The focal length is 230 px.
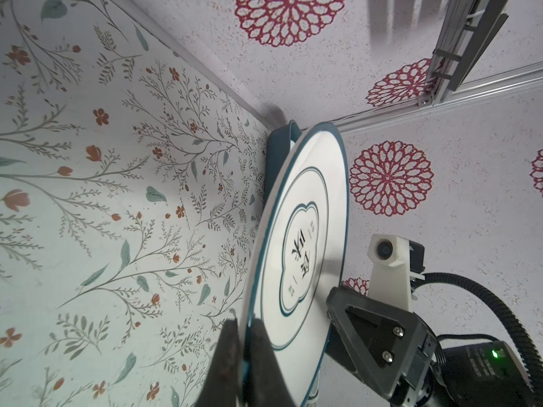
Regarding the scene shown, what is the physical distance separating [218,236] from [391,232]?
1.801 feet

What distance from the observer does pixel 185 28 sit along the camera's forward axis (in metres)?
0.354

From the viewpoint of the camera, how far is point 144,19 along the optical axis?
29.4 centimetres

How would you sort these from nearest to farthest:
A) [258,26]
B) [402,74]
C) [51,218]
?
1. [51,218]
2. [258,26]
3. [402,74]

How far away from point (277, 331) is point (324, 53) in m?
0.487

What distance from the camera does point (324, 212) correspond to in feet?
0.648

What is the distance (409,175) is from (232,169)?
537mm

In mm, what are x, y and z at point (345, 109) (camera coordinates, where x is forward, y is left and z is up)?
(700, -211, 261)

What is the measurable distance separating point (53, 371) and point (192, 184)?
24.1cm

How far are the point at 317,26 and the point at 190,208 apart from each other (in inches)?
14.19

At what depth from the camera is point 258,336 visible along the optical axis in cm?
8.0

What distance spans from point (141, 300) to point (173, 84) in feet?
0.922

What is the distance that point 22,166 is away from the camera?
0.524 feet

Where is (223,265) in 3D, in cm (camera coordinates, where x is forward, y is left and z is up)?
(38.9, 8.6, -10.1)

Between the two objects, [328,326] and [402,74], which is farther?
[402,74]

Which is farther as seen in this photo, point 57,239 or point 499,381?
point 499,381

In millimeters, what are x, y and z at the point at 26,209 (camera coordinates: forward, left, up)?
(160, 199, -4)

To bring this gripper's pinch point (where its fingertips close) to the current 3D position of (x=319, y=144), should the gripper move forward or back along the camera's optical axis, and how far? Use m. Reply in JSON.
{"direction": "forward", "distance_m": 0.059}

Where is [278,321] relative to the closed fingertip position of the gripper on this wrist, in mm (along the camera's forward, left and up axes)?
(53, -16, -20)

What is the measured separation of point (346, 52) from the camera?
47.2 cm

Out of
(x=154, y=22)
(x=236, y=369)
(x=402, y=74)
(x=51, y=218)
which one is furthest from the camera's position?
(x=402, y=74)

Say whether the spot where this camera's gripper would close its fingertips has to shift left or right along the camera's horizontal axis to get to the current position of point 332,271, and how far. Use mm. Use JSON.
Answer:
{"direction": "right", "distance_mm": 69}

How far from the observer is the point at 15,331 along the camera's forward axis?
0.148 meters

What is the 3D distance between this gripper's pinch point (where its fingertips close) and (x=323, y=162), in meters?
0.119

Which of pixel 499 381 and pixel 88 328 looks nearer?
pixel 88 328

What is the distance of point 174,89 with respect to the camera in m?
0.322

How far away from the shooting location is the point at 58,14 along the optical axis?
0.634 feet
